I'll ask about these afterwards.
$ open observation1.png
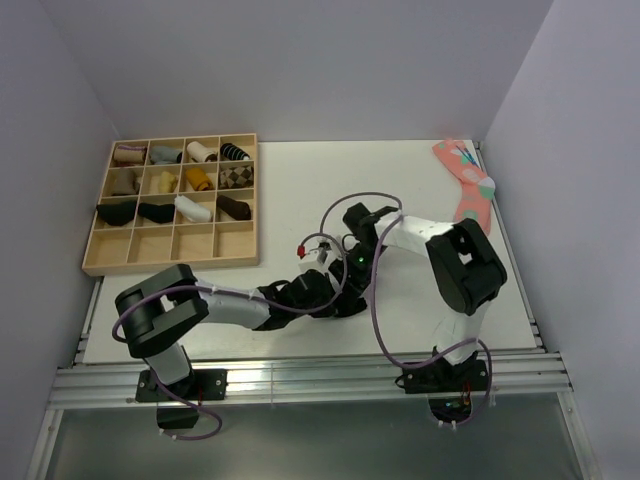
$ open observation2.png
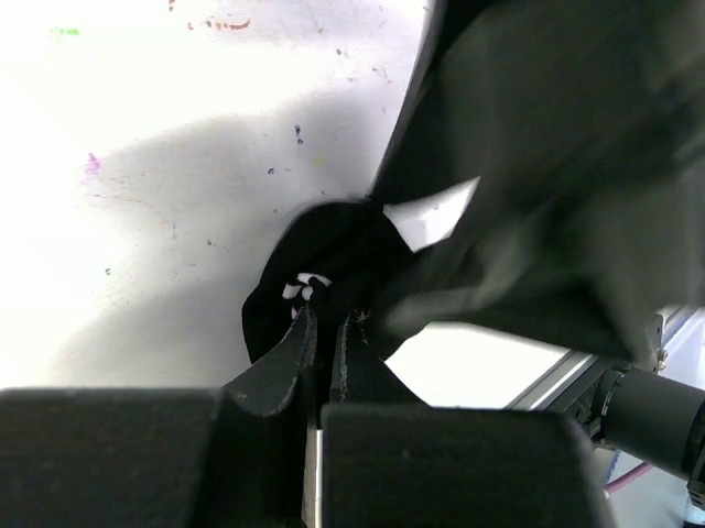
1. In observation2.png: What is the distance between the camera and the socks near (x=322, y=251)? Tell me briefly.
15.0 centimetres, roughly.
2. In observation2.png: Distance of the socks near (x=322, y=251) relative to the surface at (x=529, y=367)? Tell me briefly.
Straight line: 18.6 centimetres.
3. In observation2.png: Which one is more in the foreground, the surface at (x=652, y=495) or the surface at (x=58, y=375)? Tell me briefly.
Should be the surface at (x=58, y=375).
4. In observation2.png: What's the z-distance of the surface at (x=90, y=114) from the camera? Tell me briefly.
Roughly 11.0 centimetres from the viewpoint.
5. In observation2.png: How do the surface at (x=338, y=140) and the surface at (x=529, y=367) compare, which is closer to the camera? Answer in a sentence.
I'd say the surface at (x=338, y=140).
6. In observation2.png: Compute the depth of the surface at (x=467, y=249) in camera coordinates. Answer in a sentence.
That's 8.2 centimetres.
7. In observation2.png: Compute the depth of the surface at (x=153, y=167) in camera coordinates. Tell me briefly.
Approximately 12.1 centimetres.
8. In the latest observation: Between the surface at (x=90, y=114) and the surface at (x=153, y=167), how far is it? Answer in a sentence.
It's about 1.9 centimetres.
